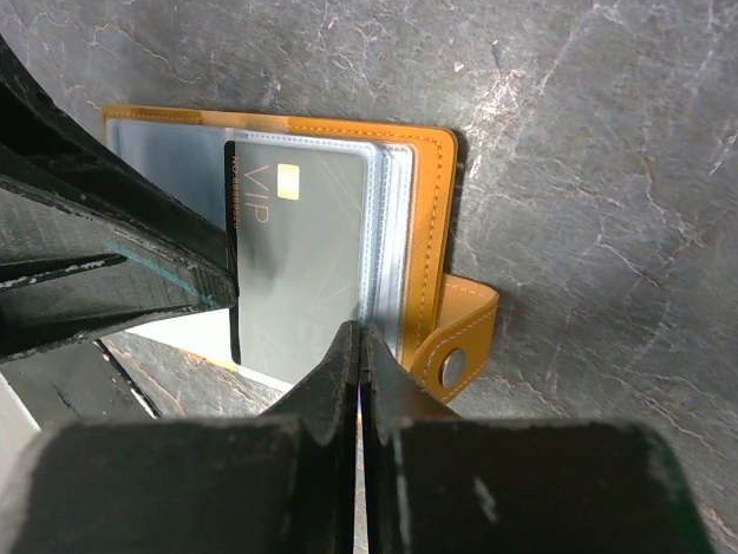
the surface at (x=265, y=390) distance from lens (m) = 0.20
camera-to-surface at (x=346, y=111) distance (m) = 0.15
dist the surface at (x=542, y=365) to the surface at (x=265, y=390) (m) = 0.12
the surface at (x=472, y=331) depth from viewpoint (m) = 0.13
